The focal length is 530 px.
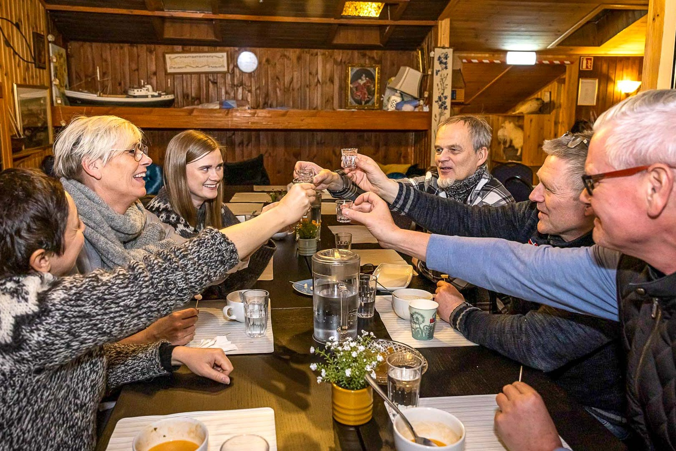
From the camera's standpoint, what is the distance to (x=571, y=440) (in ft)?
3.51

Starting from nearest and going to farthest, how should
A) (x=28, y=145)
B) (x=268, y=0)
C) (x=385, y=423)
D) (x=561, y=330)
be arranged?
(x=385, y=423)
(x=561, y=330)
(x=28, y=145)
(x=268, y=0)

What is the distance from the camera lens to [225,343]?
1503mm

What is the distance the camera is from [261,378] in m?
1.32

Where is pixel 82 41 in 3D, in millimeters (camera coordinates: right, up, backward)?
(-3388, 2442, -7082)

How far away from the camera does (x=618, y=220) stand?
103cm

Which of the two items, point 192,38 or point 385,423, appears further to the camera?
point 192,38

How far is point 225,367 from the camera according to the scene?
132 centimetres

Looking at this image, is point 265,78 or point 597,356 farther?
point 265,78

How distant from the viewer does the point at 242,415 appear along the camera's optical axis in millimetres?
1150

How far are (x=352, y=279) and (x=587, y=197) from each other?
67 centimetres

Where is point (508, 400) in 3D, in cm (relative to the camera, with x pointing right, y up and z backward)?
(35, -36, -110)

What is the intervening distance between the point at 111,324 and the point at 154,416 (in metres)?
0.25

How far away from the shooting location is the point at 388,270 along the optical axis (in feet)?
7.09

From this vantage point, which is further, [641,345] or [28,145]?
[28,145]

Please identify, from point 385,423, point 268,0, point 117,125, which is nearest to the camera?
point 385,423

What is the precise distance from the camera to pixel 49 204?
1105 millimetres

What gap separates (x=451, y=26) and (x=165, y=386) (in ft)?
23.9

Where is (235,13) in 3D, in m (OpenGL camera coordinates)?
(-1.25, 2.60, -6.55)

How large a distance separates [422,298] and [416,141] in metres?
6.45

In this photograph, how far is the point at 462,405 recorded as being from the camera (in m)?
1.19

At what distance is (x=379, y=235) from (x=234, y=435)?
749mm

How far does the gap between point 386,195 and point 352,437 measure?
130 cm
